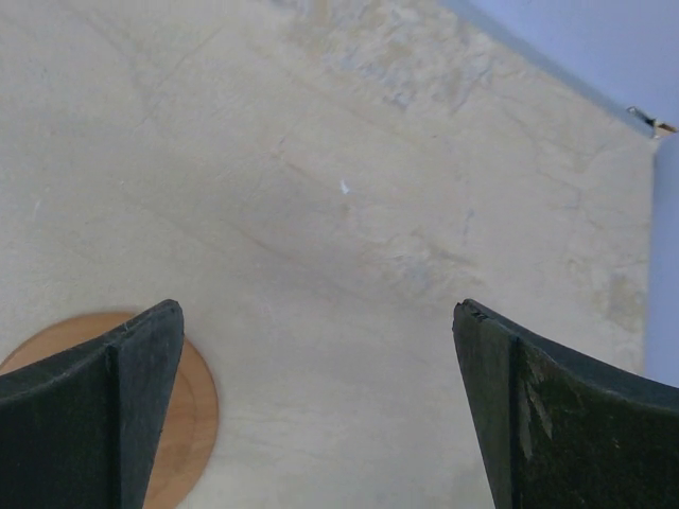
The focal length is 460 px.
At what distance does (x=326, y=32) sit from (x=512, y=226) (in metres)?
0.170

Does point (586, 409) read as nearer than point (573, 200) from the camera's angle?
Yes

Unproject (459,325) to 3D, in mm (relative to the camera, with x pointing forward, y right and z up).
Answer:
(147, 38, -22)

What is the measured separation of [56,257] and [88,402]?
116 mm

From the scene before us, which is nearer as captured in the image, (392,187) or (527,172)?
(392,187)

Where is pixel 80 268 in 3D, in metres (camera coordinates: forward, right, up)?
(0.183, -0.106, -0.006)

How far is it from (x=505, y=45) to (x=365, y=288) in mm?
209

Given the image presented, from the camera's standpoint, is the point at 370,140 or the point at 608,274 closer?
the point at 370,140

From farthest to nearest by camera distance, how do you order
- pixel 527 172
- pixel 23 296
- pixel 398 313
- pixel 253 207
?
pixel 527 172 > pixel 398 313 > pixel 253 207 > pixel 23 296

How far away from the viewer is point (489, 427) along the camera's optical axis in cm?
12.0

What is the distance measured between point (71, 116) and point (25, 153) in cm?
2.4

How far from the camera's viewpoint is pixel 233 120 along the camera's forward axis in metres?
0.223

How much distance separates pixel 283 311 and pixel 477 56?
0.714ft

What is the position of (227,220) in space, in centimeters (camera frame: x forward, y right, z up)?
(21.6, -5.3, 1.6)

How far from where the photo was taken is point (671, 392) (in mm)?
79

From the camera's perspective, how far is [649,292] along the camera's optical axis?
15.22 inches

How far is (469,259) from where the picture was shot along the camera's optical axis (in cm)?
28.8

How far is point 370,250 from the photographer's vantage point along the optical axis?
0.253m

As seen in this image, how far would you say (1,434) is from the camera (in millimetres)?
63

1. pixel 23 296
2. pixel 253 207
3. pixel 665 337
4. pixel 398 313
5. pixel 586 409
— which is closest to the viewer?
pixel 586 409

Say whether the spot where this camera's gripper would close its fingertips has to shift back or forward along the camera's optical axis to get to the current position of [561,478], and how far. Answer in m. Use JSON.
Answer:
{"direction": "back", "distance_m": 0.065}

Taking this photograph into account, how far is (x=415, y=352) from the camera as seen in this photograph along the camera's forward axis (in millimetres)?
260

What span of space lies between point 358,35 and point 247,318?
172mm

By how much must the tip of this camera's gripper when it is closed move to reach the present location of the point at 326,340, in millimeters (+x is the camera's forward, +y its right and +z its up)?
(85, 0, -26)

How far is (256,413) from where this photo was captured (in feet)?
0.698

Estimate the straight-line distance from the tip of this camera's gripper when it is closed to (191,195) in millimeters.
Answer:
96

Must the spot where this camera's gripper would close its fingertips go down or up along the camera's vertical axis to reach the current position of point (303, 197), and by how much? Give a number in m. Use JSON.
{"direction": "up", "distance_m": 0.047}
